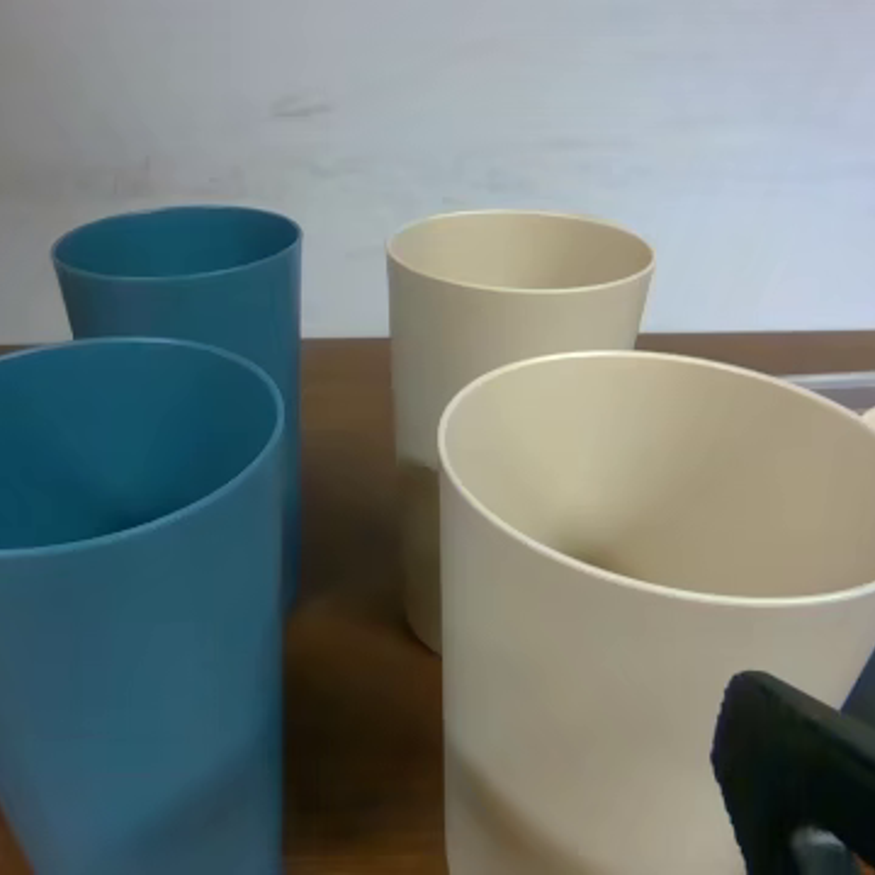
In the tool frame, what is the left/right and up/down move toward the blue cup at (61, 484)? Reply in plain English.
The gripper should go 7.5 cm to the left and 3.1 cm down.
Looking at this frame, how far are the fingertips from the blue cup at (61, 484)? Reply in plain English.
Around 13.8 cm to the blue cup at (61, 484).
